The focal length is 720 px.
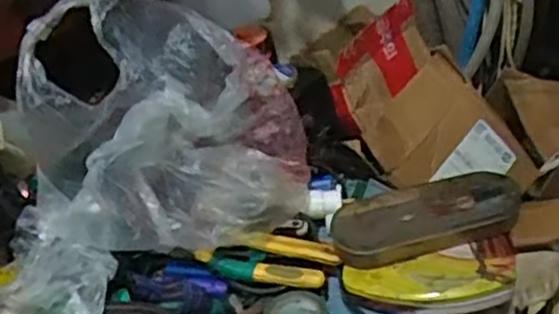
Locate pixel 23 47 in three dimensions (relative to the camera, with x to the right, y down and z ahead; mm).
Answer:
(-213, -91, 653)

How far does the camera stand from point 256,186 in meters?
0.701

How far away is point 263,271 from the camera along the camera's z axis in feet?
2.319

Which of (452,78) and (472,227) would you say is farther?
(452,78)

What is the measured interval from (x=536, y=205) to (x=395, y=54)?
0.934ft

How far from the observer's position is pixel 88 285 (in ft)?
2.201

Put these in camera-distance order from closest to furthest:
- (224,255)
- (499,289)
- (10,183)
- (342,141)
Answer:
(499,289) < (224,255) < (10,183) < (342,141)

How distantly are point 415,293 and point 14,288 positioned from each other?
0.372 m

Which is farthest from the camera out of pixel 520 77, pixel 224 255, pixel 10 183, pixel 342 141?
pixel 520 77

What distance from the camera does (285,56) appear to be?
3.105 ft

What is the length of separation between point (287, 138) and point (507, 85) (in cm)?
48.4

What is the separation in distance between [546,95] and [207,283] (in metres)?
0.652

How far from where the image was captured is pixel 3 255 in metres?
0.748

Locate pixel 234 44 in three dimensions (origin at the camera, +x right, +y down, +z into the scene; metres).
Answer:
(-0.041, -0.106, 0.706)

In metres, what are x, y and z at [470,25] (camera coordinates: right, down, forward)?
(0.302, -0.210, 1.136)

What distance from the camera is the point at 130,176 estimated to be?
0.670 meters

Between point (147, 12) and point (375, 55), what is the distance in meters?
0.333

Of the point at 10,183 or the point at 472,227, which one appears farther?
the point at 10,183

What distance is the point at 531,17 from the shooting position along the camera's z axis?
45.77 inches

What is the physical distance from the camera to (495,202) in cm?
68.7

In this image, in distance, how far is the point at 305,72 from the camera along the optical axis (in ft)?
2.963

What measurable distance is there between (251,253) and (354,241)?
0.378ft

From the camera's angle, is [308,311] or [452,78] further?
[452,78]
